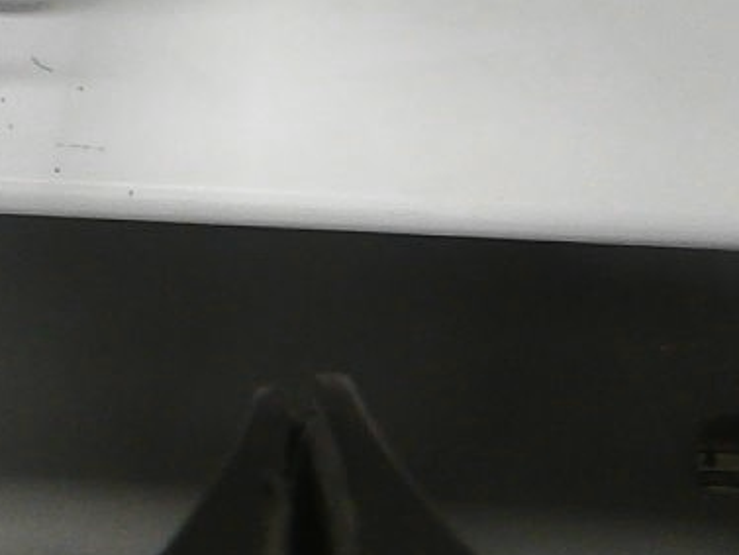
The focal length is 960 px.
depth at the spot at (255, 493)	8.7 centimetres
distance from camera to the spot at (445, 438)	106.8 centimetres
distance camera to the spot at (479, 353)	109.2 centimetres
depth of the spot at (344, 422)	10.0 centimetres
distance from camera to the spot at (87, 414)	106.6 centimetres
